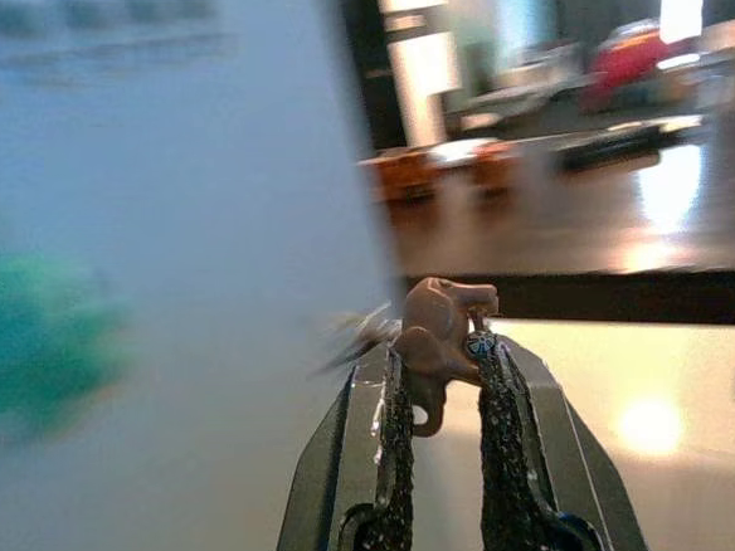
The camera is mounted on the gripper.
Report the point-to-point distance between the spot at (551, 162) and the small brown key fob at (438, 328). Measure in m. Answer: They're about 0.847 m apart.
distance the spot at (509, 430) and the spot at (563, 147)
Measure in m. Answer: They're about 0.938 m apart.
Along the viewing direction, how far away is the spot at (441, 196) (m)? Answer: Depth: 0.849 m.
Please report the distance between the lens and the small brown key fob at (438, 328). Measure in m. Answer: Roughly 0.114 m from the viewpoint.
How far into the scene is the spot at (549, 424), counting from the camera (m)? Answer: It's about 0.080 m away.
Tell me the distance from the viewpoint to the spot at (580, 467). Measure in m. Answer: Somewhere near 0.073 m.
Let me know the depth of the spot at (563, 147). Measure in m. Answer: It's about 0.920 m away.
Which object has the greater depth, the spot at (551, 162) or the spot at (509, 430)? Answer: The spot at (551, 162) is further away.
